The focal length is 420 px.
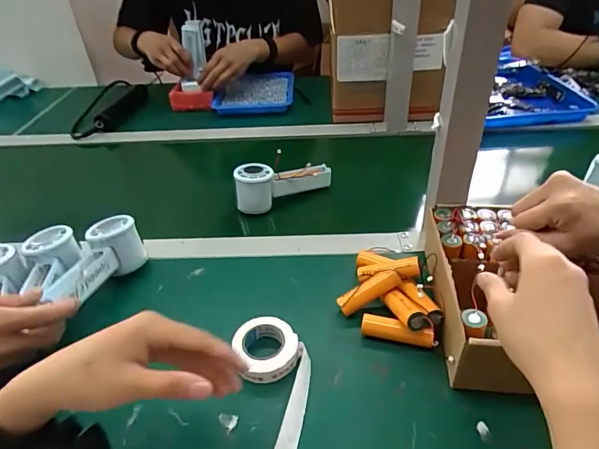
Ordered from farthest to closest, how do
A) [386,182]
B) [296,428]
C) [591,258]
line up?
[386,182], [591,258], [296,428]

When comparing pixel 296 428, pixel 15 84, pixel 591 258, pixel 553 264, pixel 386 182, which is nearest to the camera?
pixel 553 264

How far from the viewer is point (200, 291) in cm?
51.6

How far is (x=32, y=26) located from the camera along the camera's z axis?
3.444ft

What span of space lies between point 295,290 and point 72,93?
0.93 m

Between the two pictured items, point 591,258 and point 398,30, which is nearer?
point 591,258

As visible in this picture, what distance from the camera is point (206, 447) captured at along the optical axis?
14.42 inches

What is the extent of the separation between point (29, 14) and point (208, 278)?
0.95m

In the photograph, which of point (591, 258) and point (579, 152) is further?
point (579, 152)

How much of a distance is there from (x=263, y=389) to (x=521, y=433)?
227mm

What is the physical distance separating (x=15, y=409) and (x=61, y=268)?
9.82 inches

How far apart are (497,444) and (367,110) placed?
0.63 m

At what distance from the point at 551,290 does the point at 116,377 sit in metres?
0.28

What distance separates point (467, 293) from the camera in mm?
422

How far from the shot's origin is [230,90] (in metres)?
0.99

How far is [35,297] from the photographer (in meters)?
0.42

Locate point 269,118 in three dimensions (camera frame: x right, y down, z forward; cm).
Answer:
(-6.3, -22.0, 87.9)

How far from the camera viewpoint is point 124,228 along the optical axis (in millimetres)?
514

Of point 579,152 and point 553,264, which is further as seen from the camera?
point 579,152

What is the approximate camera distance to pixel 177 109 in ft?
3.06

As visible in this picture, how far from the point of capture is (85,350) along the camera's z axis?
27.7 cm

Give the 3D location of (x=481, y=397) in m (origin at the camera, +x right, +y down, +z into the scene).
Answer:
(0.167, 0.159, 0.389)

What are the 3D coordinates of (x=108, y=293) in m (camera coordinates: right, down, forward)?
(-0.225, 0.082, 0.501)
